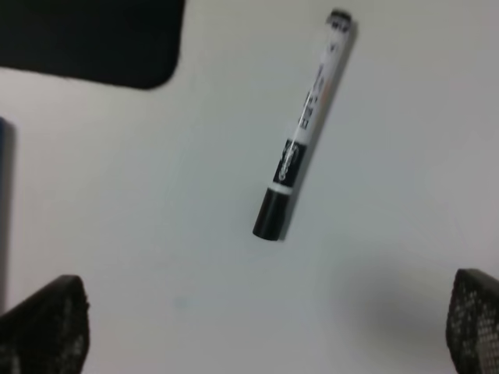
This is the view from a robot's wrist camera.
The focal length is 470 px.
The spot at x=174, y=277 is 0 mm above the table.
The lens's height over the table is 294 mm.
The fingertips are 178 mm off the table.
